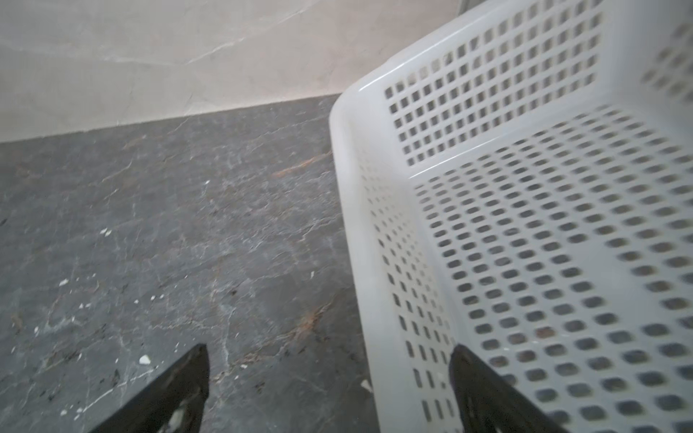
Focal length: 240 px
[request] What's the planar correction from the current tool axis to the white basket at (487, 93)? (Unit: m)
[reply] 0.141 metres right, 0.082 metres up
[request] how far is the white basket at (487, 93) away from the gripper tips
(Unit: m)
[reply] 0.239 metres
